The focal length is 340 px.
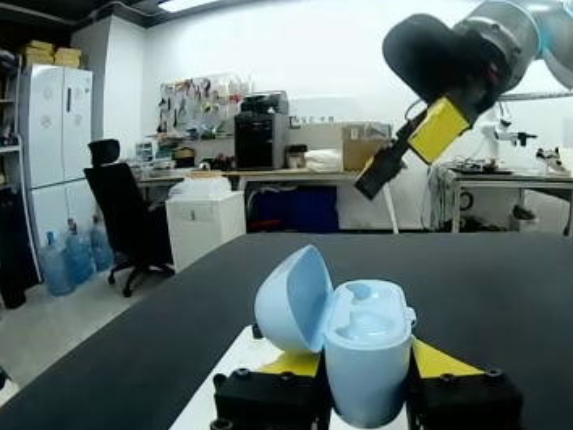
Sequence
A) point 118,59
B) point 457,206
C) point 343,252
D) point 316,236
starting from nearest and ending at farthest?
1. point 343,252
2. point 316,236
3. point 457,206
4. point 118,59

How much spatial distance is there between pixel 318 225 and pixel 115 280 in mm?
1812

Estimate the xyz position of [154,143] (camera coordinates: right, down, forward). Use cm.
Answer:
(-148.3, -76.2, 351.4)

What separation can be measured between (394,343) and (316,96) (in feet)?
10.223

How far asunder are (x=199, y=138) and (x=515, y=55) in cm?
338.5

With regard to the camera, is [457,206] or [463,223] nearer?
[457,206]

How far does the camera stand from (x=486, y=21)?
26.1cm

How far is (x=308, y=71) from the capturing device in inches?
116.86

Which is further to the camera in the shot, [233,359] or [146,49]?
[146,49]

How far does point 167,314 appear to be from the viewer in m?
0.373

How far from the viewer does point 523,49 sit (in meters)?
0.254

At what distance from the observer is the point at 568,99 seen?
7.002ft

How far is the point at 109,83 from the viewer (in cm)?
310.8

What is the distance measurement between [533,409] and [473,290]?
21.6cm

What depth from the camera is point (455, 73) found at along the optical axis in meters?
0.245

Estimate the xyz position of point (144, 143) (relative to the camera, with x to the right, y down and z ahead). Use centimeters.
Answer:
(-160.8, -76.8, 351.8)

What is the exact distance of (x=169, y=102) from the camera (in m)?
3.488

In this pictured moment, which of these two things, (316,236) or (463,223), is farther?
(463,223)

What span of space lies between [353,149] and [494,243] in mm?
1940

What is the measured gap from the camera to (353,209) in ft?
9.997

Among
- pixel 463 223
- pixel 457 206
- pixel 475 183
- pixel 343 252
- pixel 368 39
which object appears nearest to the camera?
pixel 343 252

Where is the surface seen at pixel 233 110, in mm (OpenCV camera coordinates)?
(-547, -1002, 3224)

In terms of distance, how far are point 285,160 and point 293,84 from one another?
76.8 centimetres
